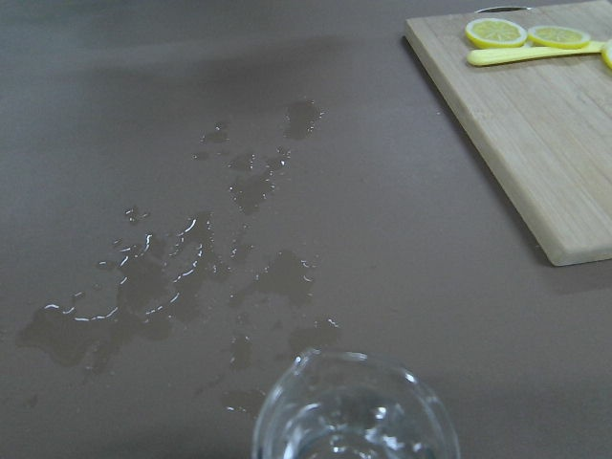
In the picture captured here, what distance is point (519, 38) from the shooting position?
0.428 meters

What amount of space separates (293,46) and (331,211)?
253 mm

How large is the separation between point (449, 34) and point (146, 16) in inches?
14.26

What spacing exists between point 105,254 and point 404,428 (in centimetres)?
22.0

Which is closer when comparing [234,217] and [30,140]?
[234,217]

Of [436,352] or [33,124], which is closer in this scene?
[436,352]

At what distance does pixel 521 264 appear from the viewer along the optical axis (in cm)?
28.4

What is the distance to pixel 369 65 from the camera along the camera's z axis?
0.454 metres

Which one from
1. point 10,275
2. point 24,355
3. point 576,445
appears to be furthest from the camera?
point 10,275

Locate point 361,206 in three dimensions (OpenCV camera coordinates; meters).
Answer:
(0.040, -0.016, 0.323)

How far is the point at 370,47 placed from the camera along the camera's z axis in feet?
1.571

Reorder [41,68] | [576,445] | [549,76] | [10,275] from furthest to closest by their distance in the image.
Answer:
[41,68], [549,76], [10,275], [576,445]

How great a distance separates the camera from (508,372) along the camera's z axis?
238 millimetres

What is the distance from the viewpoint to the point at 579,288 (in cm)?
27.1

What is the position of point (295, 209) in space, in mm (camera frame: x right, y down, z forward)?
(-8, -13, 322)

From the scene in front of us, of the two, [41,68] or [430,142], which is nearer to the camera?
[430,142]

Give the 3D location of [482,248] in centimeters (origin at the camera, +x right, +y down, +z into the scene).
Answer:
(11.6, 1.3, 29.3)

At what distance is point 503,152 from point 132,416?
0.300 metres

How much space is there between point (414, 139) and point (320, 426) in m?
0.265

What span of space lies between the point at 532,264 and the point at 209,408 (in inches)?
8.43

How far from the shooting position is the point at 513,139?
341 millimetres

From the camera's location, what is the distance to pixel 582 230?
27.8cm

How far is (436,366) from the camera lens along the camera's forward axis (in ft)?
0.790
